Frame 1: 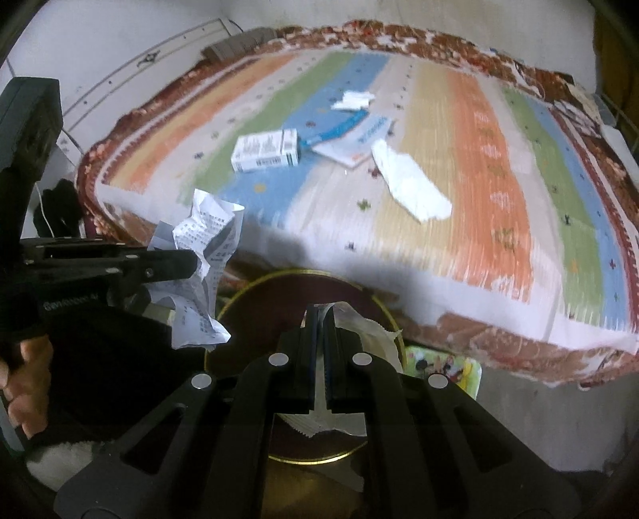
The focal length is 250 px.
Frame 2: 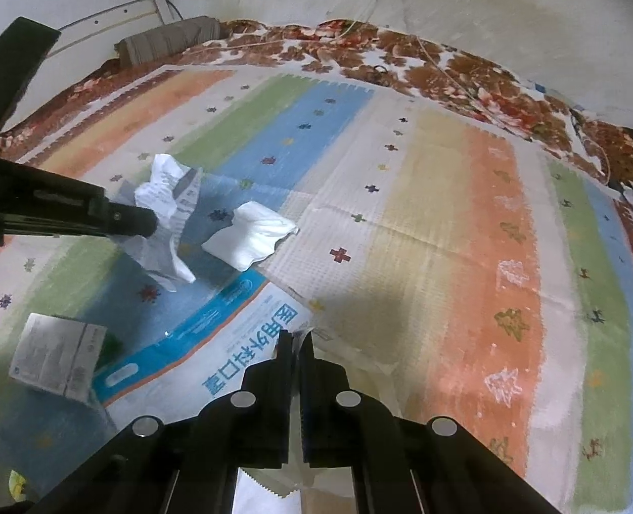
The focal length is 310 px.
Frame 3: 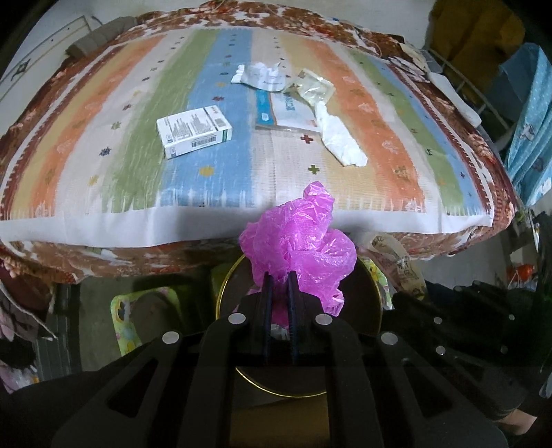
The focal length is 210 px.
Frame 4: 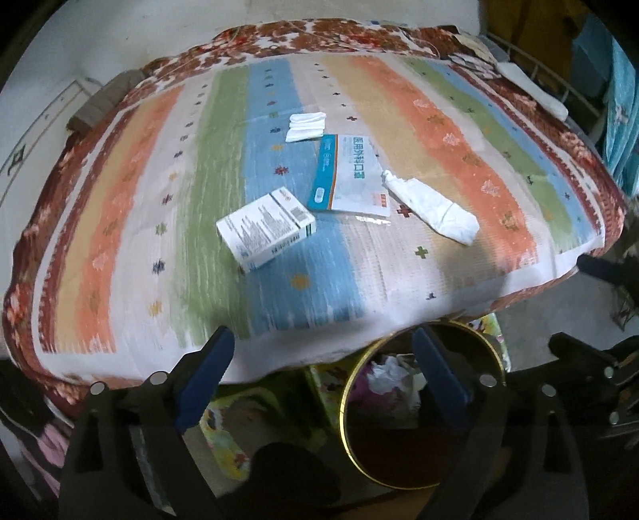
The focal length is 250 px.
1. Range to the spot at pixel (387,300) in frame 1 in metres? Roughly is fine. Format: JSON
{"answer_m": 0.29}
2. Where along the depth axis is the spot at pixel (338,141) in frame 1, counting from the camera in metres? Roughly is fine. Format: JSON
{"answer_m": 0.35}
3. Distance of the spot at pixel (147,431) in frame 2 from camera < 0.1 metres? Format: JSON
{"answer": true}
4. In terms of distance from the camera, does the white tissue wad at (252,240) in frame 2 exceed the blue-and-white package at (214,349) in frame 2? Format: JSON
{"answer": true}
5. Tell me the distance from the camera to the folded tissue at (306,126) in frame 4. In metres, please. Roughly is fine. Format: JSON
{"answer_m": 0.37}
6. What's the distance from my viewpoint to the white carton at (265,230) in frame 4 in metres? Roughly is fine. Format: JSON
{"answer_m": 0.26}
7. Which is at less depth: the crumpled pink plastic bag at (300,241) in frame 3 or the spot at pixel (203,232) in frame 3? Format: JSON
{"answer": "crumpled pink plastic bag at (300,241) in frame 3"}
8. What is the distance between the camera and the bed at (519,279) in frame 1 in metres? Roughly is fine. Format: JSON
{"answer_m": 0.22}
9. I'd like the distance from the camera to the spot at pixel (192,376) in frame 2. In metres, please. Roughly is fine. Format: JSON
{"answer_m": 0.21}
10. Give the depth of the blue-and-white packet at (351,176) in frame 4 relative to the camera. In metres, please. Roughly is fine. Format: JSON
{"answer_m": 0.32}
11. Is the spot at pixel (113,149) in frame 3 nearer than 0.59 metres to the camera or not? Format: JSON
{"answer": true}
